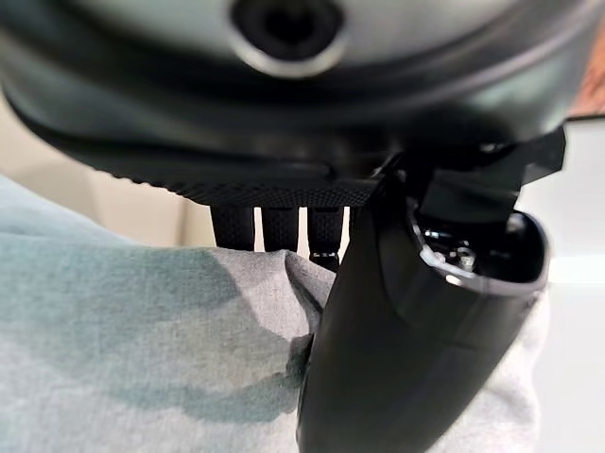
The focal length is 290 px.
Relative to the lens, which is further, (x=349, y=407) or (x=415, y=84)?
(x=349, y=407)

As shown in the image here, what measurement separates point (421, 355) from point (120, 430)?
9.8 cm

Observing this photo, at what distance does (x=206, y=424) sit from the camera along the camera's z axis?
0.102 meters

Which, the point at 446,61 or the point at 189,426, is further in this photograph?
the point at 189,426

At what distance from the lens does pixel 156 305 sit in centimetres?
10.7

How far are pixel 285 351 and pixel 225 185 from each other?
66 millimetres

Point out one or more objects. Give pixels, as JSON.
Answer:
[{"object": "cloth", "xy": [142, 348]}]

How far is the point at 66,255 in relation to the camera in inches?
4.09

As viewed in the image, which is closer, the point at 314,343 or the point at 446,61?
the point at 446,61

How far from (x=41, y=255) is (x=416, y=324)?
126mm

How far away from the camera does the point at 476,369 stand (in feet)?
0.230

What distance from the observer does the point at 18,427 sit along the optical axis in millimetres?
82

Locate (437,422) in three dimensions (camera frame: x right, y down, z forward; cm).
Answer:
(3.4, 5.2, 8.1)

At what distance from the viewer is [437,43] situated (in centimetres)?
4.6

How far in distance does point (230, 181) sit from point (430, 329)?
0.060 m

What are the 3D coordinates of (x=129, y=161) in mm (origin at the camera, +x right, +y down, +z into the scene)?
(-42, -17, 64)

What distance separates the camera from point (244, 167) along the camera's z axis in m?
0.062

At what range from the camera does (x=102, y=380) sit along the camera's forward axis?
0.096 metres
